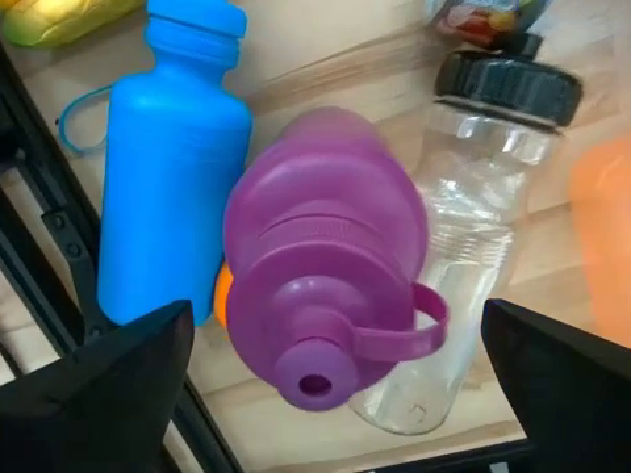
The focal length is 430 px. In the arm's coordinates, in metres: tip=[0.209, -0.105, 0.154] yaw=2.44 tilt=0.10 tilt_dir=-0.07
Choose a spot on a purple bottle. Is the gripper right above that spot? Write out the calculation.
Purple bottle: pixel (325, 264)
Where the gripper would land: (341, 314)
Error right in the image ~ -0.004 m
Error up in the image ~ 0.019 m
Image right, in the arm's axes = (cos(yaw), sin(yaw)) = (cos(2.44), sin(2.44)) = (-0.764, 0.645)
Image up, in the arm's axes = (-sin(yaw), cos(yaw)) = (-0.645, -0.764)
Move = error right * image right + error up * image up = -0.004 * (-0.764, 0.645) + 0.019 * (-0.645, -0.764) = (-0.009, -0.017) m
Target = tip + move = (0.209, -0.105) + (-0.009, -0.017) = (0.200, -0.122) m
Distance to move = sqrt((-0.009)**2 + (-0.017)**2) = 0.019 m
Lined up (within 0.02 m)? 0.019 < 0.02, so yes
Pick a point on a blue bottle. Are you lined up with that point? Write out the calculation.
Blue bottle: pixel (161, 172)
Where the gripper would land: (341, 314)
Error right in the image ~ -0.088 m
Error up in the image ~ 0.010 m
Image right, in the arm's axes = (cos(yaw), sin(yaw)) = (cos(2.44), sin(2.44)) = (-0.764, 0.645)
Image up, in the arm's axes = (-sin(yaw), cos(yaw)) = (-0.645, -0.764)
Move = error right * image right + error up * image up = -0.088 * (-0.764, 0.645) + 0.010 * (-0.645, -0.764) = (0.061, -0.064) m
Target = tip + move = (0.209, -0.105) + (0.061, -0.064) = (0.270, -0.169) m
Distance to move = sqrt(0.061**2 + (-0.064)**2) = 0.088 m
Lined up (within 0.02 m)? 0.088 >= 0.02, so no
